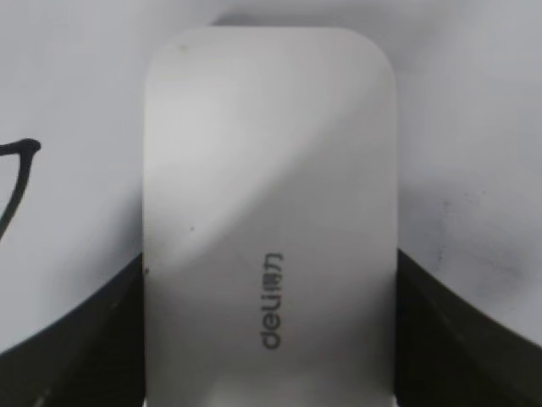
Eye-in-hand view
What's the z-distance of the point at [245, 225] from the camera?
Close to 99mm.
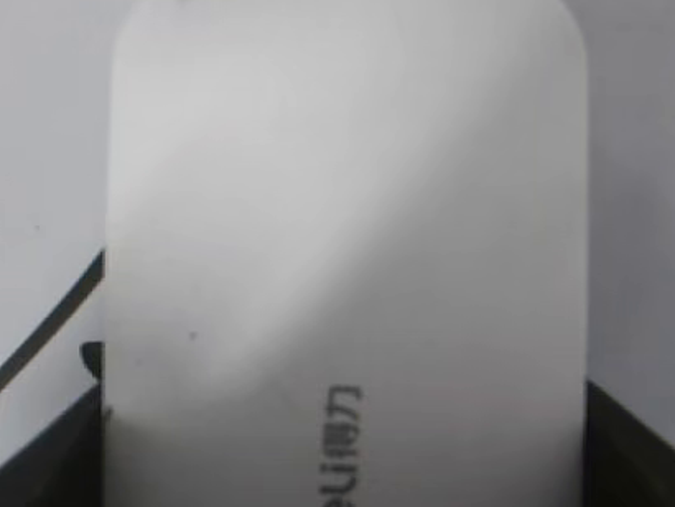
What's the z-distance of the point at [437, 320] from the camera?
Close to 99mm.
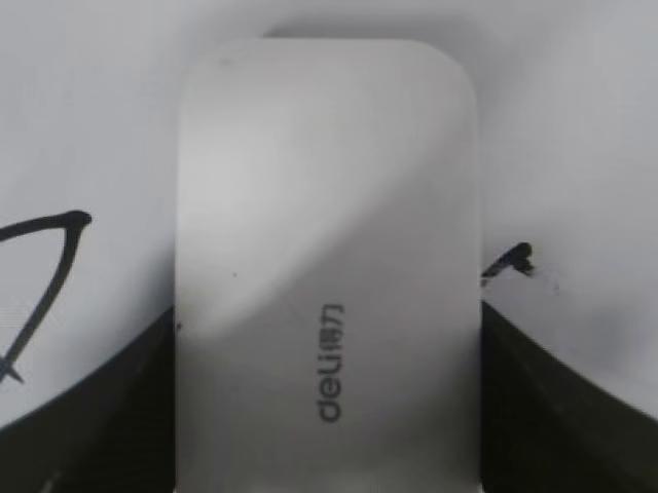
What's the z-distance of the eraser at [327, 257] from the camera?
Close to 100mm.
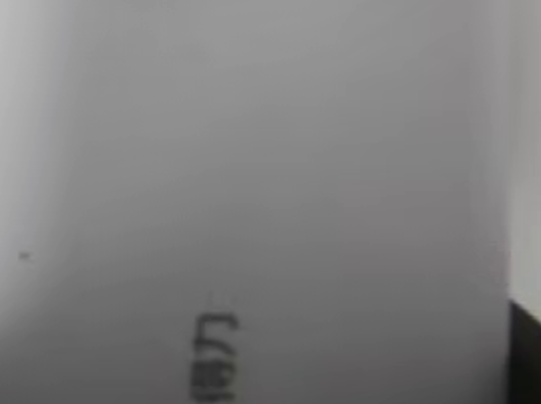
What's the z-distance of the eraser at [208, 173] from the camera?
Close to 101mm.
